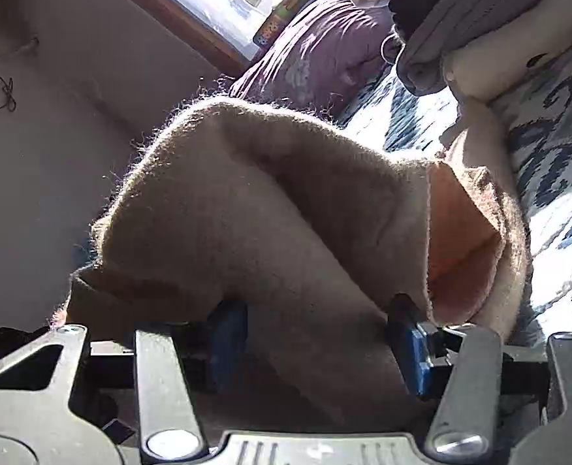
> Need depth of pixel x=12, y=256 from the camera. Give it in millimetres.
Close to 1883 millimetres.
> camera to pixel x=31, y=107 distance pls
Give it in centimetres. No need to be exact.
The depth is 225 centimetres.
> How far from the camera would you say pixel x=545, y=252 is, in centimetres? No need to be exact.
I'd estimate 23 centimetres.
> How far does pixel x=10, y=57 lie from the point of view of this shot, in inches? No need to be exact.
It's 90 inches away.
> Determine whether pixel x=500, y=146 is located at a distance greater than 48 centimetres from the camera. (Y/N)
N
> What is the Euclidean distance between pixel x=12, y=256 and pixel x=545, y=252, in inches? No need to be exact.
roughly 84 inches
